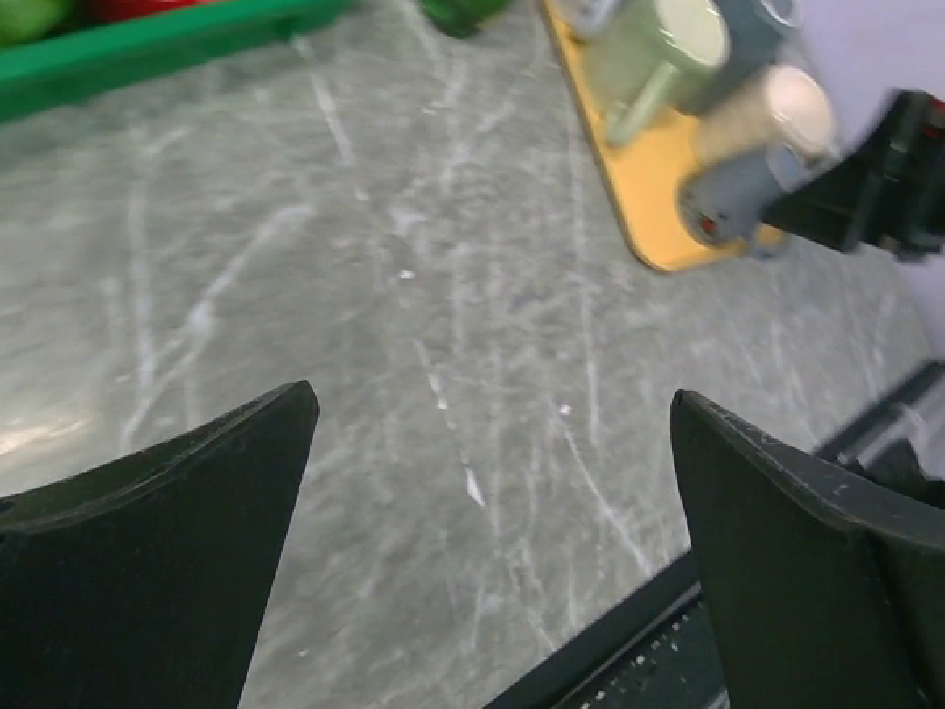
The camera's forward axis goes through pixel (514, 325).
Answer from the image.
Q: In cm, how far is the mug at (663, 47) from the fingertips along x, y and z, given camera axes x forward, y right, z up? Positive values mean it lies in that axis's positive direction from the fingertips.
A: (30.2, 11.2, 21.7)
